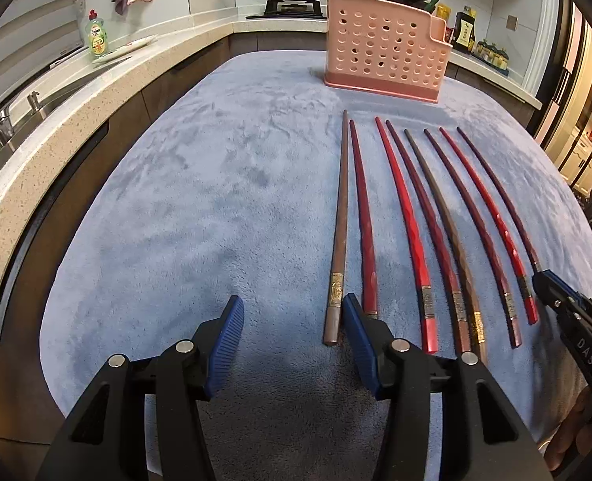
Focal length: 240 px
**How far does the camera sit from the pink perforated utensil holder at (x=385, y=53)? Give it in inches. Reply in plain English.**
The range from the camera to the pink perforated utensil holder at (x=385, y=53) is 9.4 inches.

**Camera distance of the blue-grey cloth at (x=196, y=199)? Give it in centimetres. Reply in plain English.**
The blue-grey cloth at (x=196, y=199) is at a depth of 16.8 centimetres.

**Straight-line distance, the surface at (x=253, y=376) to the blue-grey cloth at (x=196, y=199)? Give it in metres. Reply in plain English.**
The distance of the surface at (x=253, y=376) from the blue-grey cloth at (x=196, y=199) is about 0.127 metres.

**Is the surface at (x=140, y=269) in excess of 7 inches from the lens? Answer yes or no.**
No

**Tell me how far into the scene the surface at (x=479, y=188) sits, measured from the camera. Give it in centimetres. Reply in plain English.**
Seen from the camera, the surface at (x=479, y=188) lies at a depth of 18.2 centimetres.

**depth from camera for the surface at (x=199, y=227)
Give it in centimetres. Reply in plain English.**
The estimated depth of the surface at (x=199, y=227) from the camera is 15.4 centimetres.

